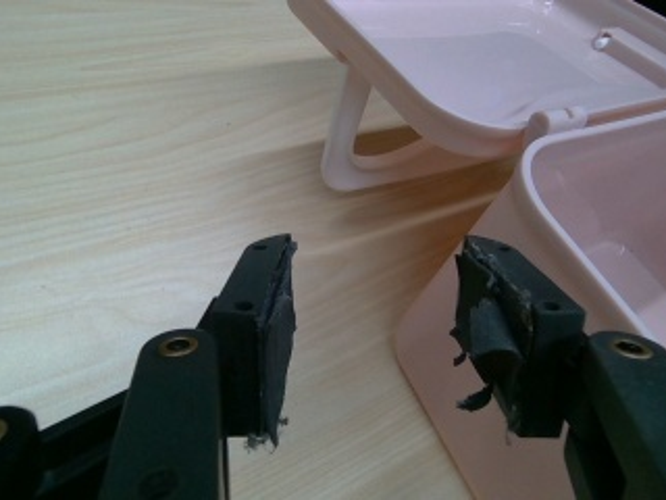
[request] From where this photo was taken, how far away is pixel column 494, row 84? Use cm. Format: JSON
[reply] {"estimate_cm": 23.7}
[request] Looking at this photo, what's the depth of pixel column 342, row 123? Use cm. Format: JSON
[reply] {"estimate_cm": 21.7}
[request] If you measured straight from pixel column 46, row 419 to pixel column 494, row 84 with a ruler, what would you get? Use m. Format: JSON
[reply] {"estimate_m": 0.258}
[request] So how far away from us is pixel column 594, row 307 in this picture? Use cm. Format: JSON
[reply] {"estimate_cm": 11.5}
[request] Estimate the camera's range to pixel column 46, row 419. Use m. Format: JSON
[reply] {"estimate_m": 0.179}
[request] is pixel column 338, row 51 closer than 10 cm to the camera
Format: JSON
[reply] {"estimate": false}
